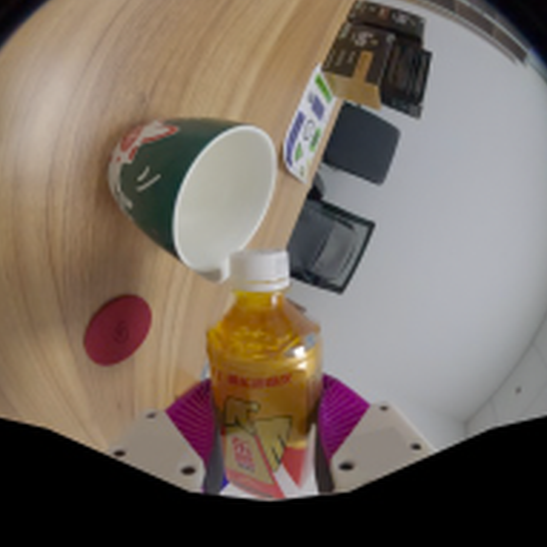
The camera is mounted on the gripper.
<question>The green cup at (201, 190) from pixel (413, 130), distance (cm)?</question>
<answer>About 158.8 cm.</answer>
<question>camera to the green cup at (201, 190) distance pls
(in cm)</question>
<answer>About 16.6 cm.</answer>
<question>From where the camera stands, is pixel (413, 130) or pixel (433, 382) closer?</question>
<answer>Pixel (413, 130).</answer>
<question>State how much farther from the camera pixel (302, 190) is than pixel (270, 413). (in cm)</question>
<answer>About 38.5 cm.</answer>
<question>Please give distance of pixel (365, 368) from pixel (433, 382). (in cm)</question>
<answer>About 57.5 cm.</answer>
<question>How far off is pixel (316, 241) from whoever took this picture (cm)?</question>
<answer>About 110.4 cm.</answer>
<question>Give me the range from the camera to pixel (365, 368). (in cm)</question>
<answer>About 166.8 cm.</answer>
